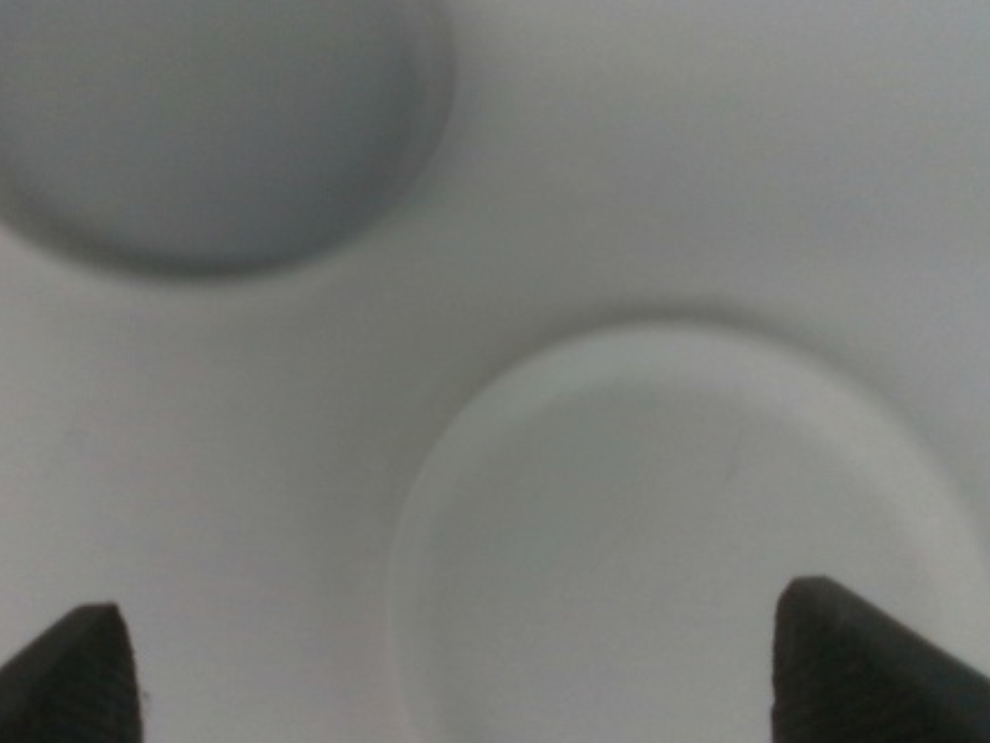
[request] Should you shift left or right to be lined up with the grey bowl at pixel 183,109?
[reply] Left.
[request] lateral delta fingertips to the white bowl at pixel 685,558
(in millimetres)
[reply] Right 81 mm.
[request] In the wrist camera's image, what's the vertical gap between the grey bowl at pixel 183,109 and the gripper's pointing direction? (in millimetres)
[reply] Up 33 mm.
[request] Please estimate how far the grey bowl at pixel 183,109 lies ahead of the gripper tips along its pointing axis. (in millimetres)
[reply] 301 mm.
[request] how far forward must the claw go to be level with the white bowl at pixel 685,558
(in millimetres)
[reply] 204 mm.
